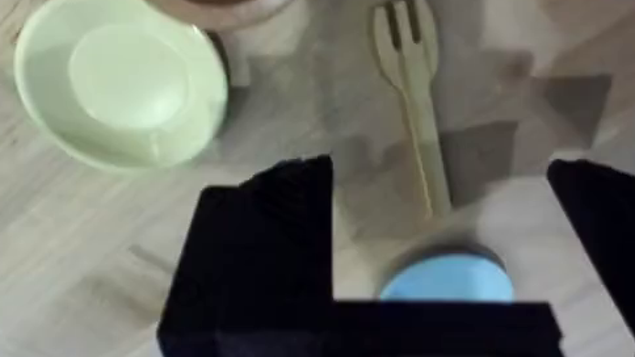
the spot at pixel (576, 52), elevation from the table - 0.0 cm
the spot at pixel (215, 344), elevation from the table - 13.9 cm
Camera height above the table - 19.5 cm
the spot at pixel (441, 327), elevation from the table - 14.5 cm
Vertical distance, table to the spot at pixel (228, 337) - 14.0 cm
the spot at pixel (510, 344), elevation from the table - 14.9 cm
